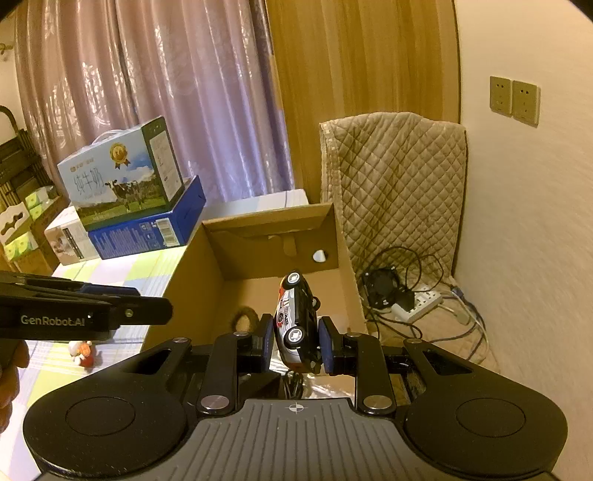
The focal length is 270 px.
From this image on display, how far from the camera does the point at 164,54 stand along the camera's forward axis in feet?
3.517

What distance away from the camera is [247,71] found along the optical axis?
115.5 centimetres

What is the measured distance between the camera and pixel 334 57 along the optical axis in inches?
21.04

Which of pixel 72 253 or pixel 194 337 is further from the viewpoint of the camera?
pixel 72 253

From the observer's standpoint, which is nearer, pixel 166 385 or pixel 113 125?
pixel 166 385

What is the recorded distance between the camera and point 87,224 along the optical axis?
1.821ft

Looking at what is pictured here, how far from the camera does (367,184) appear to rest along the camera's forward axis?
669 mm

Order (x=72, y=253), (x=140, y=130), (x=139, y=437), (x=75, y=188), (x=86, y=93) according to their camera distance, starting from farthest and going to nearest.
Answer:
(x=86, y=93), (x=72, y=253), (x=75, y=188), (x=140, y=130), (x=139, y=437)

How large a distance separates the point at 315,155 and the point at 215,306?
46.7cm

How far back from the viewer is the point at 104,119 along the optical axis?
48.76 inches

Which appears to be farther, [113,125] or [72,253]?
[113,125]

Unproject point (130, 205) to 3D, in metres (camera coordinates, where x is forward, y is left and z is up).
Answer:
(0.539, 0.368, 0.113)

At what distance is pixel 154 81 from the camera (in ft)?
3.828

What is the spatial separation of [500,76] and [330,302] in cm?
62.5

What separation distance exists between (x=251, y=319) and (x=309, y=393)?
156 millimetres

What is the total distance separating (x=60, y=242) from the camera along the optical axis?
580 mm

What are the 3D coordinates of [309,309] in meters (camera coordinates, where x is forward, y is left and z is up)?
(0.137, -0.007, -0.027)

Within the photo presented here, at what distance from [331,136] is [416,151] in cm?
22.6

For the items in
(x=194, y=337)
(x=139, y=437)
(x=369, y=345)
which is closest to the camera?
(x=139, y=437)

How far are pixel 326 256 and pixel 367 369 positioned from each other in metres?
0.384

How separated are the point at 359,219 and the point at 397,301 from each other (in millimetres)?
260

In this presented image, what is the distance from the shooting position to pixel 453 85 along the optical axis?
1.831ft

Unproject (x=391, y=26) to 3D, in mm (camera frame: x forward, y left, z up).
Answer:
(475, -238, 566)
